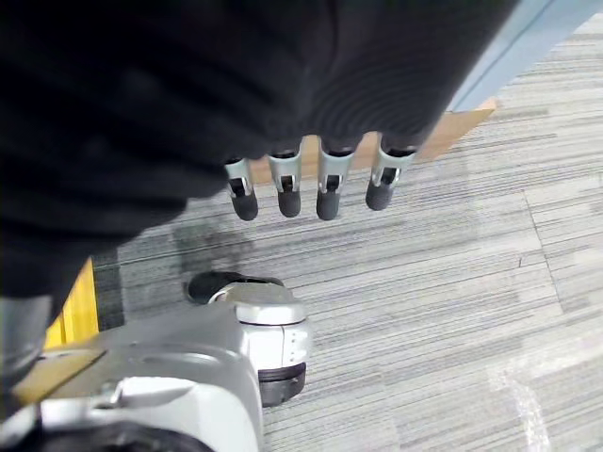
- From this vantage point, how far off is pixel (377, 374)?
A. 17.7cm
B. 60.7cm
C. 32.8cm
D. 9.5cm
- B.
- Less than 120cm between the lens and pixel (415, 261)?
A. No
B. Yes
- B.
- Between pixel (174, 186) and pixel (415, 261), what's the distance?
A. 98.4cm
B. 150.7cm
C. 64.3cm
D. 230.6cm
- C.
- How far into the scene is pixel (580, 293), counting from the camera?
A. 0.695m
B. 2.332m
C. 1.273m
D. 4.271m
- A.
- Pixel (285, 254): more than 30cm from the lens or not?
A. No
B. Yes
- B.
